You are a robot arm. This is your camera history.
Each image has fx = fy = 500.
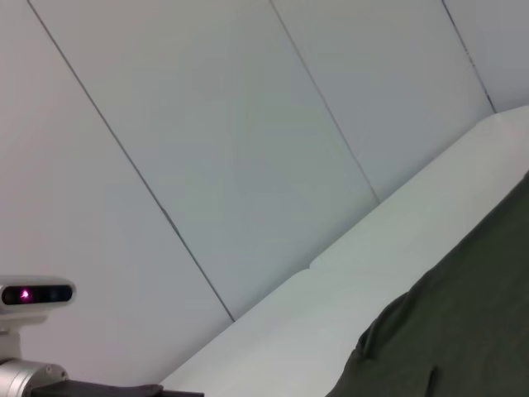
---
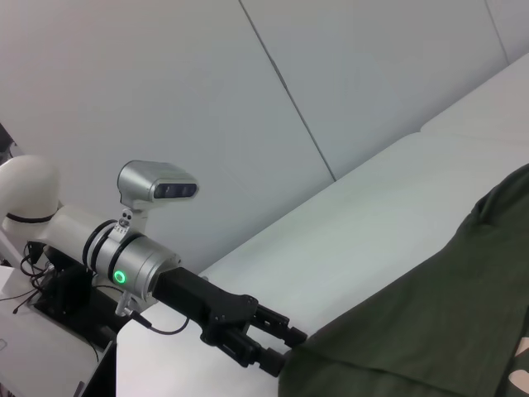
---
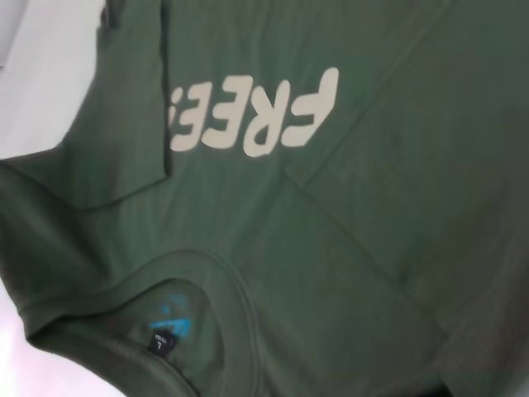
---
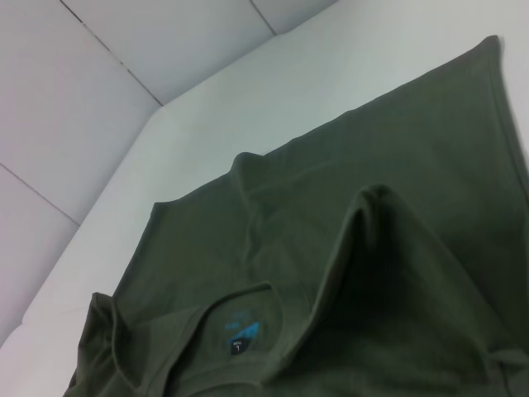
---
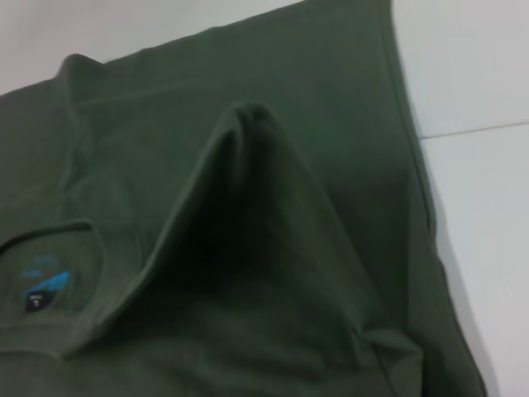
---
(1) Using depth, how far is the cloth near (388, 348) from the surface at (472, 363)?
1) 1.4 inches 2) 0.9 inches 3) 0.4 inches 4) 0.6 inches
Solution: 1
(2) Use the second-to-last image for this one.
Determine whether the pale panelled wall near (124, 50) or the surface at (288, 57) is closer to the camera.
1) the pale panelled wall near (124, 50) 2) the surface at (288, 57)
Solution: 2
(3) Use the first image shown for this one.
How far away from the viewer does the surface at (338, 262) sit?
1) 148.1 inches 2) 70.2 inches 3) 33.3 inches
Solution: 3
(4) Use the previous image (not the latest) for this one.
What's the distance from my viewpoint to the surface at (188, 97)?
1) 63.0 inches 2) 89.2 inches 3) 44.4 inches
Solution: 3
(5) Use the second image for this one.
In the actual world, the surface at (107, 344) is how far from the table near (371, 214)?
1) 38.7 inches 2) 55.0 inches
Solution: 2
